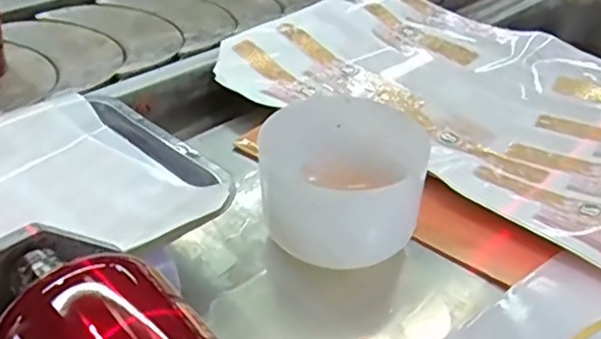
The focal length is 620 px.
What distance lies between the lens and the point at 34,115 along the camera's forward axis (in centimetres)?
50.4

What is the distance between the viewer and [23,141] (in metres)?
0.48

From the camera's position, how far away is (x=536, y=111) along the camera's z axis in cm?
65.6

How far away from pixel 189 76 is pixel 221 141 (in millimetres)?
85

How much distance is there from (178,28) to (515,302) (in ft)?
1.63

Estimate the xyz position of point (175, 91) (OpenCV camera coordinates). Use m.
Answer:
(-0.126, -0.078, 0.622)

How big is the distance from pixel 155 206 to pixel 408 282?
0.635 feet

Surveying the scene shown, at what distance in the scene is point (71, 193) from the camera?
17.63 inches

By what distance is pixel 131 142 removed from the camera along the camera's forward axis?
1.622ft

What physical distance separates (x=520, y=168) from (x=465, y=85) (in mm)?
146

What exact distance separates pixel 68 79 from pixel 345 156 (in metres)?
0.30

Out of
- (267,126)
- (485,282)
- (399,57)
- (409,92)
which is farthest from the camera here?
(399,57)

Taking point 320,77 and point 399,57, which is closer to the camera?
point 320,77

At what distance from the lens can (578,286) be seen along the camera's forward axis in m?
0.45

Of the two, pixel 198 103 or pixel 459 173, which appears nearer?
pixel 459 173

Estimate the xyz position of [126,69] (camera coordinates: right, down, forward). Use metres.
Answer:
(-0.180, -0.103, 0.641)

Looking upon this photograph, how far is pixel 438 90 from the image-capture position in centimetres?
66.0

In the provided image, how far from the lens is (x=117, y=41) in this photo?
2.283 feet

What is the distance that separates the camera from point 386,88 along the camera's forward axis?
660 mm

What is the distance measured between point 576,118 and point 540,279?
25.5 cm

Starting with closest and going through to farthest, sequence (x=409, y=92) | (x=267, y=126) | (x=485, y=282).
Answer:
(x=485, y=282)
(x=267, y=126)
(x=409, y=92)

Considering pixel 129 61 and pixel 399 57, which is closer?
pixel 129 61

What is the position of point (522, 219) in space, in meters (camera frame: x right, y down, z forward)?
(0.174, 0.039, 0.487)
